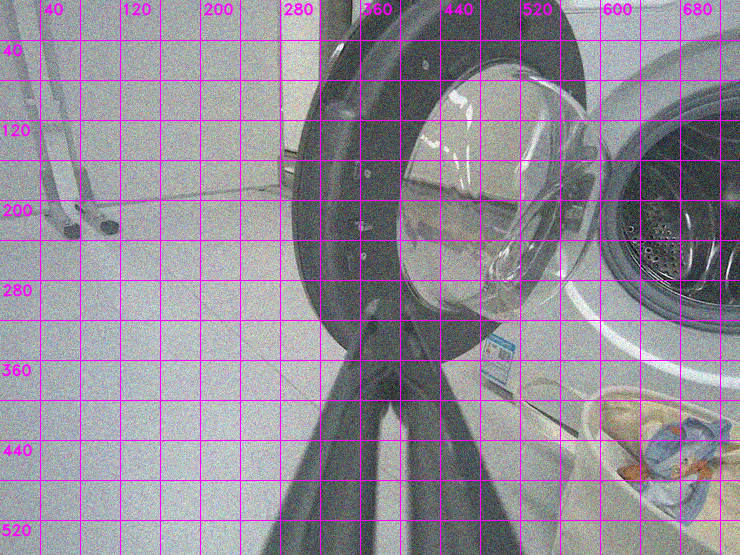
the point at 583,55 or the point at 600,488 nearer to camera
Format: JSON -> {"value": "point at 600,488"}
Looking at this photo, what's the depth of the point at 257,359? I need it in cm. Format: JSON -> {"value_cm": 95.5}
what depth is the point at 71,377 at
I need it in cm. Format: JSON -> {"value_cm": 87.3}
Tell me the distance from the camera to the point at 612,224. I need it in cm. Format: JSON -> {"value_cm": 58.7}
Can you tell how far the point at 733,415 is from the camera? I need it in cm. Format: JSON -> {"value_cm": 50.8}
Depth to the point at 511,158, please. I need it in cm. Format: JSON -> {"value_cm": 35.9}
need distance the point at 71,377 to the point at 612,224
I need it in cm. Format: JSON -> {"value_cm": 114.1}
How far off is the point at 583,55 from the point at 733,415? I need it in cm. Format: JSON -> {"value_cm": 59.0}
